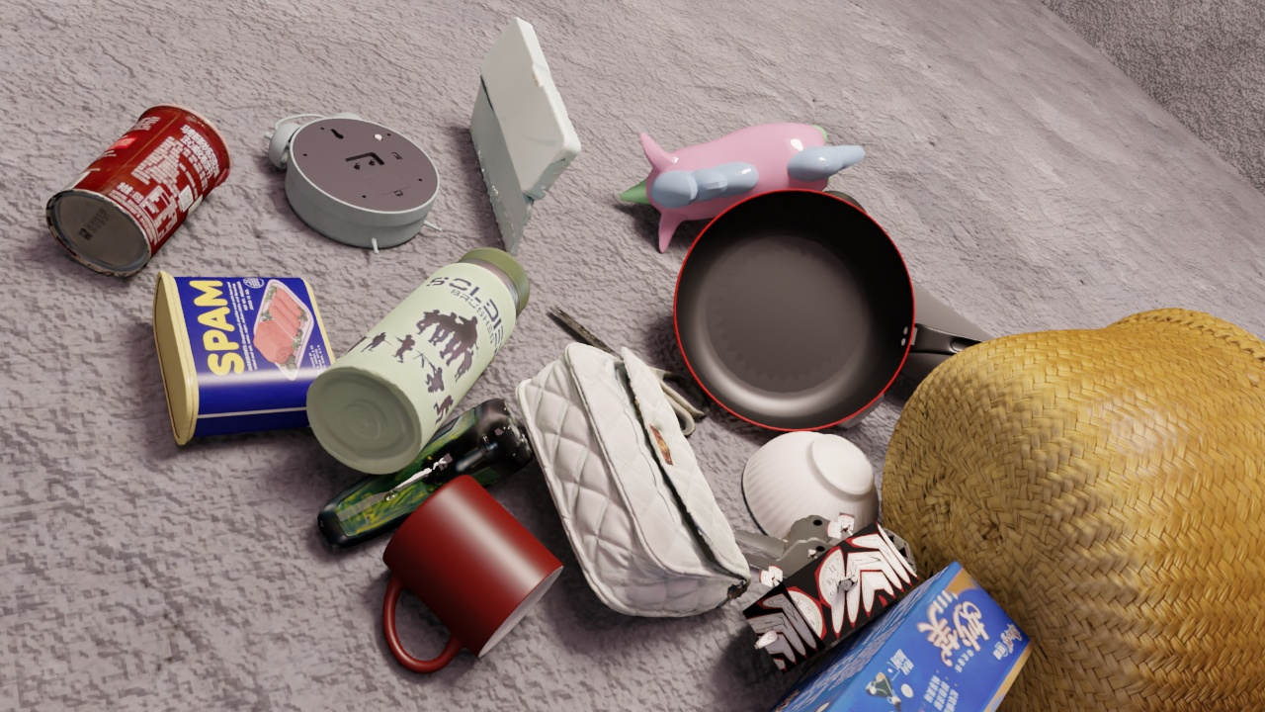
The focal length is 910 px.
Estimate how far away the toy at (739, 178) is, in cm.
92.9
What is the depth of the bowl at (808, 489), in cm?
74.3
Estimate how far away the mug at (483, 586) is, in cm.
54.6
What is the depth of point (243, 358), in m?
0.57
